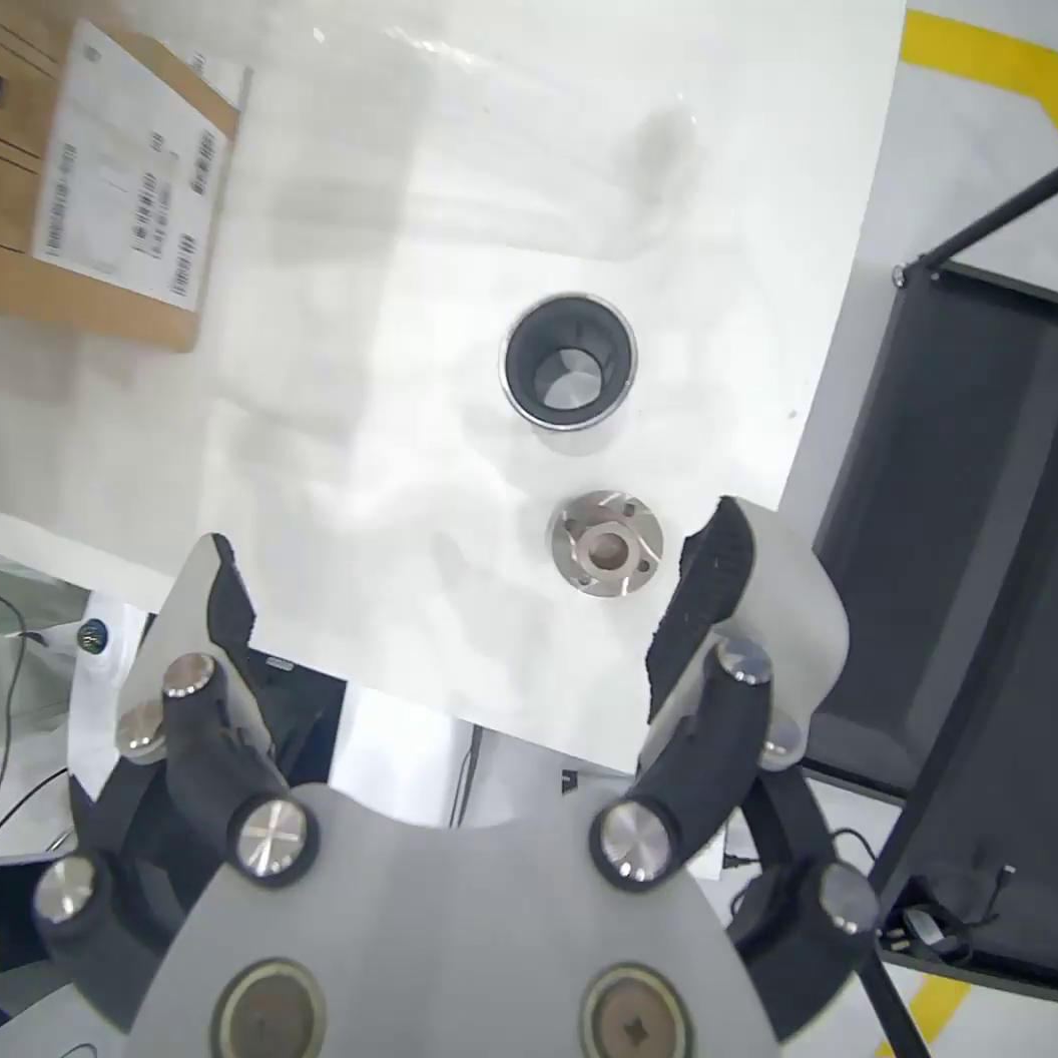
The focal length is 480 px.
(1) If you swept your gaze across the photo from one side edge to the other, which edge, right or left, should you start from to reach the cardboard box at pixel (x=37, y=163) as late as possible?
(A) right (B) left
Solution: (A)
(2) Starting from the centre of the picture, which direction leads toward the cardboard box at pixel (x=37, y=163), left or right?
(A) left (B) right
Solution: (A)
